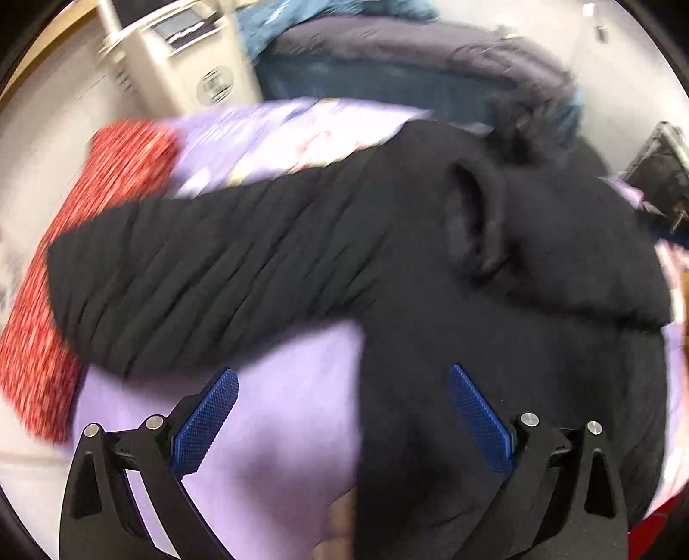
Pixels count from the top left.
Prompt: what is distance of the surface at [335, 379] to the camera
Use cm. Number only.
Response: 23.2

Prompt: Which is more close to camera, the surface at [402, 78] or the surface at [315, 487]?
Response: surface at [315, 487]

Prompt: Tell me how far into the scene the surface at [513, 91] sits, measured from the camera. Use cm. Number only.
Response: 50.7

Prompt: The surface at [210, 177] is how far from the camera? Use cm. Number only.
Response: 34.1

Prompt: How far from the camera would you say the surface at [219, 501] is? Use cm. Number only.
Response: 18.2

